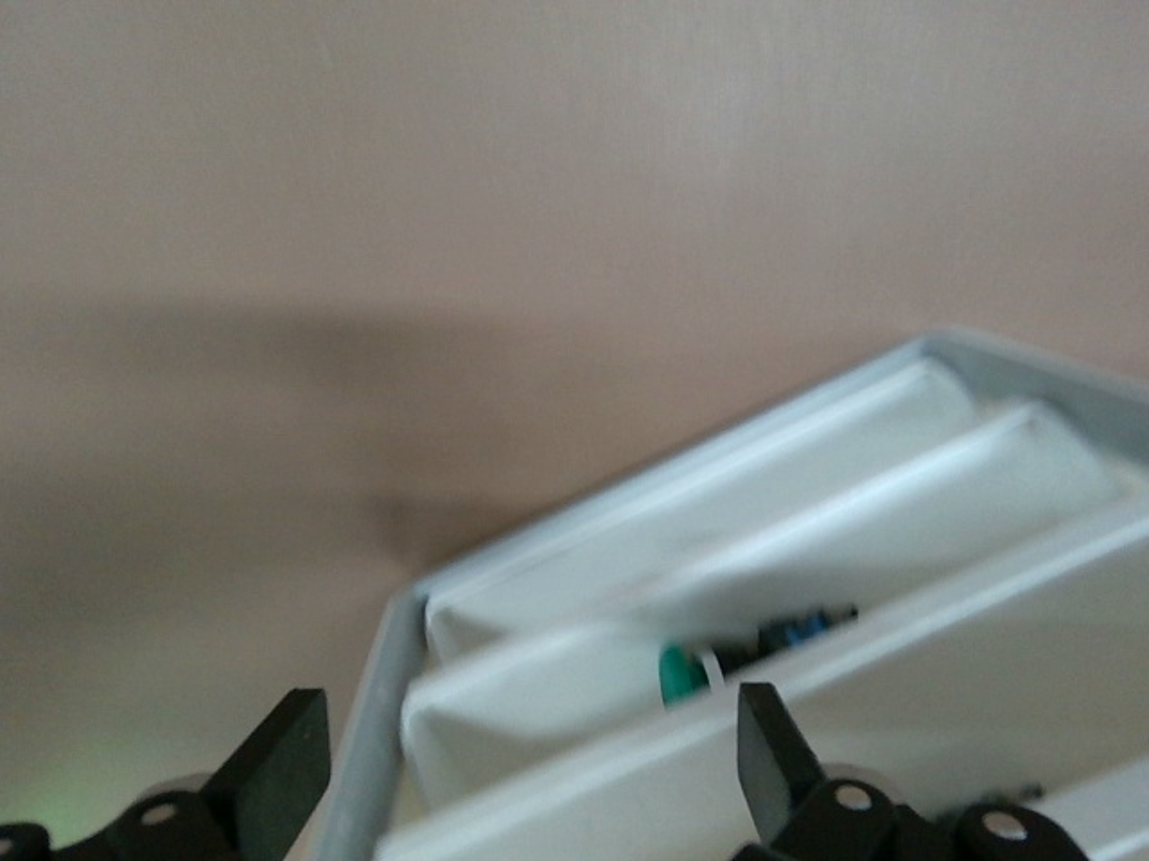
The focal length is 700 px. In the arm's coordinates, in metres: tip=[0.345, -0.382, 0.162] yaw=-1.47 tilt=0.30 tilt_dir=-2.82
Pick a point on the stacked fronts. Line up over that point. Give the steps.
Stacked fronts: at (719, 619)
Going straight down, the gripper lands at: (531, 437)
Offset right in the image ≈ 0.066 m
Offset up in the image ≈ -0.040 m
Image right, in the arm's axes = (cos(yaw), sin(yaw)) = (cos(-1.47), sin(-1.47)) = (0.101, -0.995)
Image up, in the arm's axes = (-sin(yaw), cos(yaw)) = (0.995, 0.101)
Move = offset right × image right + offset up × image up = 0.066 × (0.101, -0.995) + (-0.040) × (0.995, 0.101) = (-0.033, -0.070) m
Target = tip + move = (0.345, -0.382) + (-0.033, -0.070) = (0.312, -0.452) m
Length of the move = √((-0.033)² + (-0.070)²) = 0.077 m
Lined up before moving (within 0.02 m)? 0.077 ≥ 0.02, so no
